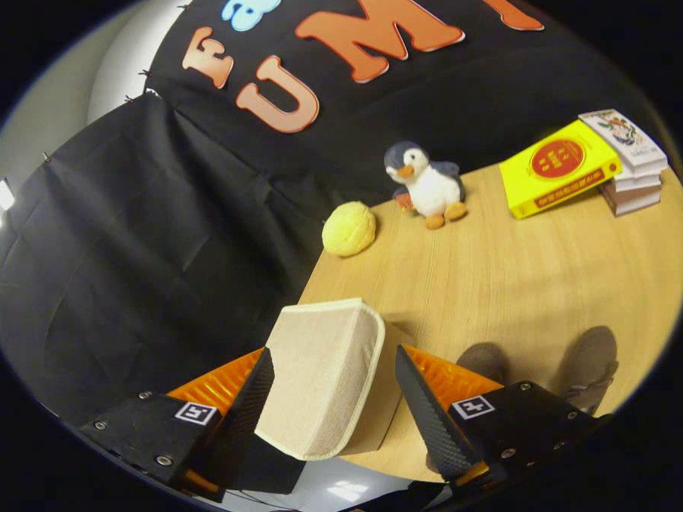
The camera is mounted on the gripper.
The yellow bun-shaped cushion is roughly 14.7 centimeters across.
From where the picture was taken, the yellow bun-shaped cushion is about 67.1 centimeters away.
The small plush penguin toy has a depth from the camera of 51.9 centimeters.
